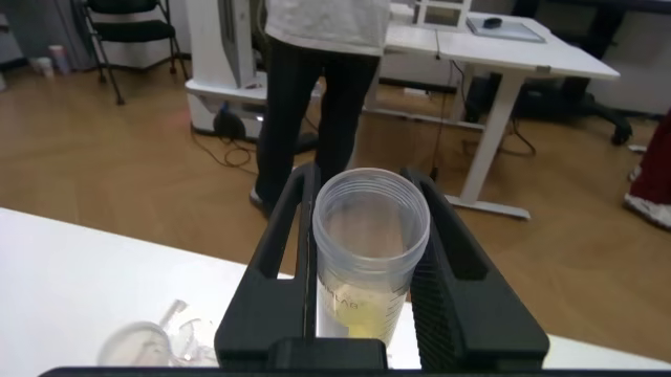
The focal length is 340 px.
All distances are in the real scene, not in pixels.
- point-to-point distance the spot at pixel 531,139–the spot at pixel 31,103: 340 cm.
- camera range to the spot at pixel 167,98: 247 cm.
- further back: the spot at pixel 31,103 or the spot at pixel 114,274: The spot at pixel 31,103.
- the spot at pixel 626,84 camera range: 263 cm.
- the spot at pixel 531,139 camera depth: 231 cm.
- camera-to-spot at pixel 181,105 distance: 239 cm.
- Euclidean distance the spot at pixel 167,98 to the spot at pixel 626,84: 351 cm.
